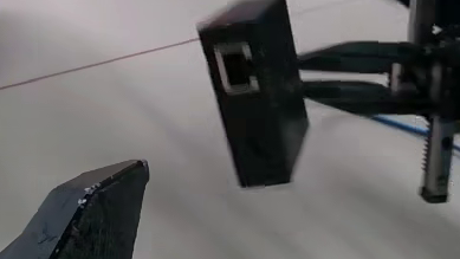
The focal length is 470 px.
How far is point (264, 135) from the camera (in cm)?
16.2
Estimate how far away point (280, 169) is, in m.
0.172
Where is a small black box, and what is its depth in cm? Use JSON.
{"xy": [247, 41], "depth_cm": 14.6}
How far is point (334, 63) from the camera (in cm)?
21.3
